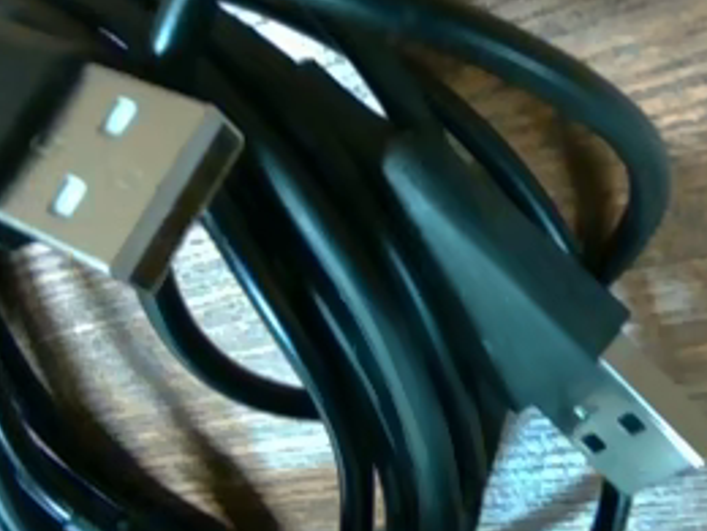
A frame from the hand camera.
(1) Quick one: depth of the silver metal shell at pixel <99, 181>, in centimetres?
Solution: 6.8
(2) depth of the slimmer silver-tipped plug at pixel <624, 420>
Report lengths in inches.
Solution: 3.0
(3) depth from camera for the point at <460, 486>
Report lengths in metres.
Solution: 0.088
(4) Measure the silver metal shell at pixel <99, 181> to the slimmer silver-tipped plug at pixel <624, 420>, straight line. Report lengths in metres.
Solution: 0.048
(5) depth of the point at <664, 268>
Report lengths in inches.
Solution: 3.4
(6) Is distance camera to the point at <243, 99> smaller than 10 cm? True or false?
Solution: true
